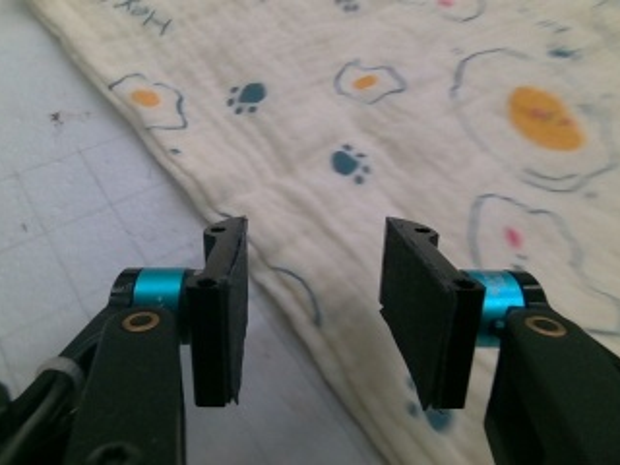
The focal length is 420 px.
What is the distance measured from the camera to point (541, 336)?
0.068 meters

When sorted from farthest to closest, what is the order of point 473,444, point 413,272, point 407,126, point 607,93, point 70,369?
point 607,93, point 407,126, point 473,444, point 413,272, point 70,369

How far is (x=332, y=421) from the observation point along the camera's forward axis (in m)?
0.107

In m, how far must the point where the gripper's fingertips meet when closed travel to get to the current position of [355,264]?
0.025

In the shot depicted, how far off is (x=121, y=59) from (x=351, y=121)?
0.094m

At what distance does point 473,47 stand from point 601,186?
93 millimetres

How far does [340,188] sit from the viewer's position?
14.9 centimetres

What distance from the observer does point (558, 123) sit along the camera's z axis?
0.660ft

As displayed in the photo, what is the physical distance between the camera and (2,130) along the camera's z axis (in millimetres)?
129

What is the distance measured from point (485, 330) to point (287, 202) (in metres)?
0.079

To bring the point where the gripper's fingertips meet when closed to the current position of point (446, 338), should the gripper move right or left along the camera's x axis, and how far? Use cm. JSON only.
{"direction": "right", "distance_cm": 2.3}

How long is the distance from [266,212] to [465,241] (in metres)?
0.070

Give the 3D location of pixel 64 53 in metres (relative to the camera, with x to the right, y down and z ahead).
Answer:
(-0.095, -0.069, 0.154)

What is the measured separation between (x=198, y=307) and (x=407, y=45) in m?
0.186

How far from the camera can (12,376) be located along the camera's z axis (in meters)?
0.094

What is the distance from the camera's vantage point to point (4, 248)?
109 millimetres

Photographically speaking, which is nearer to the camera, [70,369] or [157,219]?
[70,369]

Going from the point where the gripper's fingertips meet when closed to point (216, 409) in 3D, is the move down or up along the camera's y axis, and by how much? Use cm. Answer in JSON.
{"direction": "down", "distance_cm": 3.6}

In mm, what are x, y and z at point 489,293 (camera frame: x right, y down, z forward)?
(33, 11, 80)

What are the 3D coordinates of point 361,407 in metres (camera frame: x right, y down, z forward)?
(0.013, 0.046, 0.111)

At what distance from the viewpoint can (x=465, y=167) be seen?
17.1 cm

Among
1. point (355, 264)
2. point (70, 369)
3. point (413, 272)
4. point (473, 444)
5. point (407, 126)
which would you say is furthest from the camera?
point (407, 126)

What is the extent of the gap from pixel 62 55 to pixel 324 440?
162mm

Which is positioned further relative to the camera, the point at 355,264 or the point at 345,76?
the point at 345,76

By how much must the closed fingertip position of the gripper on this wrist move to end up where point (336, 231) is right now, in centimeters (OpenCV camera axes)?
(0.8, -0.8, 2.5)

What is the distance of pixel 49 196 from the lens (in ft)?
0.396

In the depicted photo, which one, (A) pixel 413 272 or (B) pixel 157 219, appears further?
(B) pixel 157 219
